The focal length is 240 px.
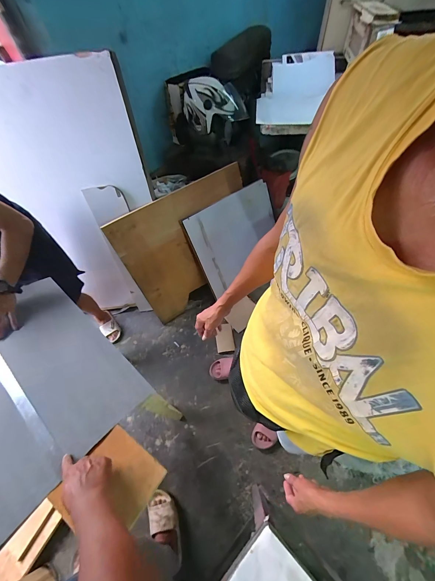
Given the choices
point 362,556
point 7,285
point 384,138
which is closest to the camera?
point 384,138

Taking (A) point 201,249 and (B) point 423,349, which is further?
(A) point 201,249

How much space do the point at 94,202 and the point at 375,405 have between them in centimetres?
132.6

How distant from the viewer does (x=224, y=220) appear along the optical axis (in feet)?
4.63

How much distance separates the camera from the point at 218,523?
39.99 inches

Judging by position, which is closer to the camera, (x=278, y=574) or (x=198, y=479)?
(x=278, y=574)

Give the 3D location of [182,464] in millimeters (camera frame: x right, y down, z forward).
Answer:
(-169, 847, 1163)

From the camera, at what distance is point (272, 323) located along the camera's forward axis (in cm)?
36.6

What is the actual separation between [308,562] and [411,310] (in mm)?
1344

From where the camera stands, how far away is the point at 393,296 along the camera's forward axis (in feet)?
0.60

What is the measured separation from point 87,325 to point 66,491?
1.432 feet

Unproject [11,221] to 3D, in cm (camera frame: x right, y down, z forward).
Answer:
(-65.3, -21.9, 79.7)

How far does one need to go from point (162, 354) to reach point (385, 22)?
1.85 m

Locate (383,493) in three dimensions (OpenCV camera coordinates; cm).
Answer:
(26.2, 31.8, 36.6)

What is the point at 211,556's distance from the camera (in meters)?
0.94

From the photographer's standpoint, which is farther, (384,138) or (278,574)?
(278,574)

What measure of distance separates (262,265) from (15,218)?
32.00 inches

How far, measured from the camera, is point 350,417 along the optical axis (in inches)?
9.41

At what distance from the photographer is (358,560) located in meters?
0.97

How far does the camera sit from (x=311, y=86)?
4.078ft

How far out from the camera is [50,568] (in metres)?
1.01

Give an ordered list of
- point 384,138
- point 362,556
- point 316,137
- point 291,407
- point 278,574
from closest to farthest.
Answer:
point 384,138 → point 316,137 → point 291,407 → point 278,574 → point 362,556

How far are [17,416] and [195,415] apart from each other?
85.6cm
